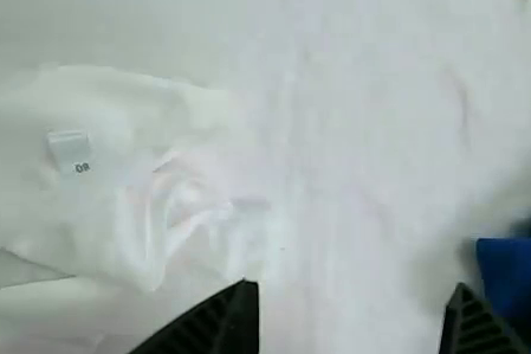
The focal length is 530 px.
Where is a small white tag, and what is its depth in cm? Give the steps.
Location: (70, 146)
Endpoints: (68, 132), (71, 173)
Size in pixels = √((71 - 68)² + (173 - 132)²) = 41 px
True size ≈ 1.5 cm
Depth = focal length × true size / size in pixels = 530 × 1.5 / 41 = 19.4 cm
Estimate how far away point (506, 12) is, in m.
0.188
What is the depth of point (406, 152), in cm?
20.6
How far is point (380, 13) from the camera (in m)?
0.189
